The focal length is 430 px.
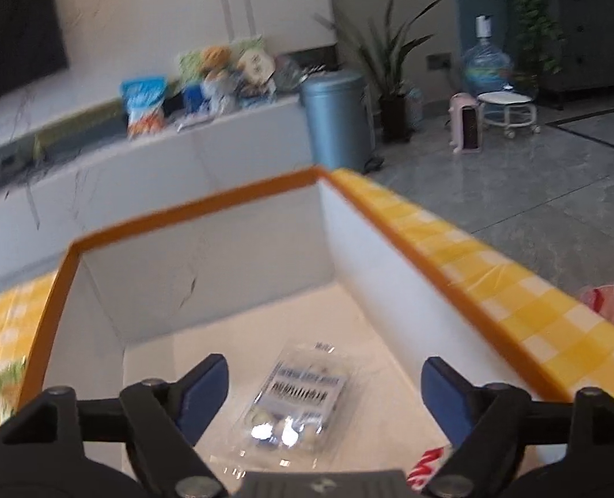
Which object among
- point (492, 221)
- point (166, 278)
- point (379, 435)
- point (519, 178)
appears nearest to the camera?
point (379, 435)

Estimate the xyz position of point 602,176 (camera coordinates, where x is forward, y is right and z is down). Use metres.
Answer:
(1.378, 1.142, -0.292)

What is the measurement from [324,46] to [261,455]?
195.3 centimetres

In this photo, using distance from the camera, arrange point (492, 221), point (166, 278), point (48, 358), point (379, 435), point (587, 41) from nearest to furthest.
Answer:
point (48, 358) → point (379, 435) → point (166, 278) → point (492, 221) → point (587, 41)

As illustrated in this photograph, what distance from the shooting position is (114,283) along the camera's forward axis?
1.076ft

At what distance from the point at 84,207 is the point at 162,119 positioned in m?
0.485

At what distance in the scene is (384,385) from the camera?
282 mm

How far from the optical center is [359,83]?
5.012ft

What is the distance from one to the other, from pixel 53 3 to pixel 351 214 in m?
1.704

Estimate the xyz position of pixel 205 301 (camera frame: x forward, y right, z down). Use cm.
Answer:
(36.2, -8.7, 4.4)

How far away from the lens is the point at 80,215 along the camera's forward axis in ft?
5.023

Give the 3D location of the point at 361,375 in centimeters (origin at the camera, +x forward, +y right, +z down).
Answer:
(29.3, 3.8, 8.9)

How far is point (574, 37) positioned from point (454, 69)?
82.9 centimetres

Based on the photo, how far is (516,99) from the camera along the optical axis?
1.789 meters

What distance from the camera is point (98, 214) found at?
1559mm

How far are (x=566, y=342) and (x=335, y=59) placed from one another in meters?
1.906

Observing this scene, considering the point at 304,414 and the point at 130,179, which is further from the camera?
the point at 130,179

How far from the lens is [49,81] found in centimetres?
148.4

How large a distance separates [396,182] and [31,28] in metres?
1.574

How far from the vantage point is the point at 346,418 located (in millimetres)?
265

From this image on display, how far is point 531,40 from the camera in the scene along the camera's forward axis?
207.4 centimetres

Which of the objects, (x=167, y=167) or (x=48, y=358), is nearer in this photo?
(x=48, y=358)

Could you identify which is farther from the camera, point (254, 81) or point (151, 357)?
point (254, 81)
